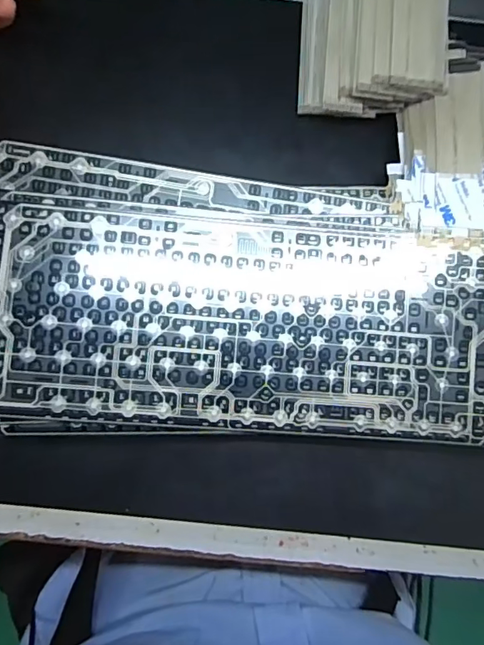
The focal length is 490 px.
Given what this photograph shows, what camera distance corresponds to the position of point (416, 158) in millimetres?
296

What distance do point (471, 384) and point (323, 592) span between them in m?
0.209

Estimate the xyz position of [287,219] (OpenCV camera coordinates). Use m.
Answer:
(0.028, -0.061, 0.290)

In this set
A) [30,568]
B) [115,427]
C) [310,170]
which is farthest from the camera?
[30,568]

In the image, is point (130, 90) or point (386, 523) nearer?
point (386, 523)

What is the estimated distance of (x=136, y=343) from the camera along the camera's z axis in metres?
0.279

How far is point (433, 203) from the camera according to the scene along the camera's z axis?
0.288 m

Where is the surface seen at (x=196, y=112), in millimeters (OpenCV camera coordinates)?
(-29, -139, 326)

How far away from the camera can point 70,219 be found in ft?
0.933

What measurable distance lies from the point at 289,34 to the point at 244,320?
0.200 m

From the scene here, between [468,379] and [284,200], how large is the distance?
15.3cm

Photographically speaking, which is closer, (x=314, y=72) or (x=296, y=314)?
(x=296, y=314)

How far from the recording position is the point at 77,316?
27.9 centimetres

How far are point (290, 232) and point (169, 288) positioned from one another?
0.078 metres

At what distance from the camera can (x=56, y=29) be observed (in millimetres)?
324

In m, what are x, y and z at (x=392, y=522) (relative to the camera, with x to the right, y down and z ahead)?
(0.096, 0.127, 0.303)

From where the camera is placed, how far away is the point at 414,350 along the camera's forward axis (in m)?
0.284

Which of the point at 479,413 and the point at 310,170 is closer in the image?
the point at 479,413

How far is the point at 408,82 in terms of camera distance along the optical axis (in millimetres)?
299

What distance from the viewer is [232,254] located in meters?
0.285

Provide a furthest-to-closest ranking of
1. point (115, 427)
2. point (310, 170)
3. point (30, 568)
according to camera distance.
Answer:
point (30, 568)
point (310, 170)
point (115, 427)

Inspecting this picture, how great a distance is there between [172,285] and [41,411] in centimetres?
9.9

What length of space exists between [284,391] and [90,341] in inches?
4.46
